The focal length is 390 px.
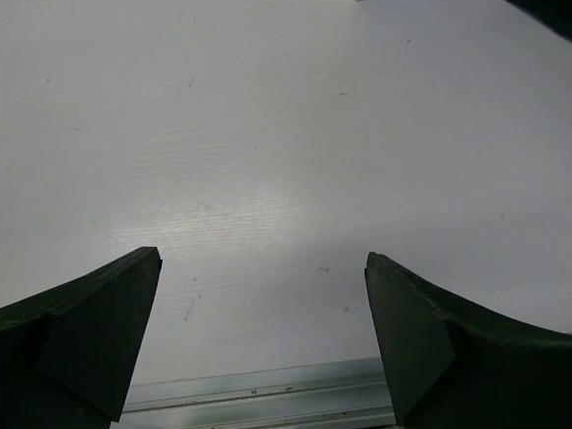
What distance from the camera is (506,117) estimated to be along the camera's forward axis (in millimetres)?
348

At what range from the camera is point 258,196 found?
0.35m

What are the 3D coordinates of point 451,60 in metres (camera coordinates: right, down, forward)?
(0.150, -0.140, 0.352)

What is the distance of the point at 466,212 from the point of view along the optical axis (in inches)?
13.57

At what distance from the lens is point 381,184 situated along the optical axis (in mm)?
348

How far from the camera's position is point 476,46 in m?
0.35

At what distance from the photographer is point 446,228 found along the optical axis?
0.34 metres

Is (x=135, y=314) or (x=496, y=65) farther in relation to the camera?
(x=496, y=65)

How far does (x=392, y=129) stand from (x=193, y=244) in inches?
8.21

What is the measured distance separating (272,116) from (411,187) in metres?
0.14

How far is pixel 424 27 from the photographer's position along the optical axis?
1.163 feet

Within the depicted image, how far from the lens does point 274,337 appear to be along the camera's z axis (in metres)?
0.34

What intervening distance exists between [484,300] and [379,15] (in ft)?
0.90

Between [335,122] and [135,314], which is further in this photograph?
[335,122]

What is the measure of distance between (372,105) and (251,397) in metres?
0.29

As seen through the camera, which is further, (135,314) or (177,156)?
(177,156)

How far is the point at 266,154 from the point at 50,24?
9.82 inches

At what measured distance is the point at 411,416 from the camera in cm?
9.9

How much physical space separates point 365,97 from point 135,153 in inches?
8.63

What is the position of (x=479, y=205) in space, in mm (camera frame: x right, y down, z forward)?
(172, -8, 345)

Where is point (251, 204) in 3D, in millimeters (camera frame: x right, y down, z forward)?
(-32, -9, 351)
